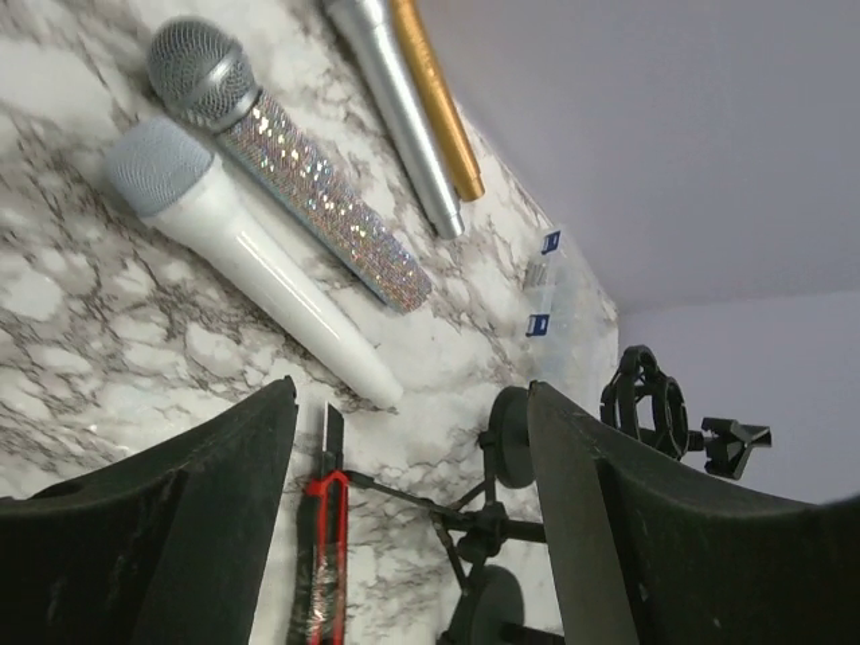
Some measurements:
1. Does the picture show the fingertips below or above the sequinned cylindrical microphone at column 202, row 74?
Below.
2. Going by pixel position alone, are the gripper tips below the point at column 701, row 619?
No.
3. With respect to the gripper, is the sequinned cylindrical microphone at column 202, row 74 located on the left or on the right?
Left.
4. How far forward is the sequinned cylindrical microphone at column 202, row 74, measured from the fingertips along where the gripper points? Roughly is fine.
About 180 mm.
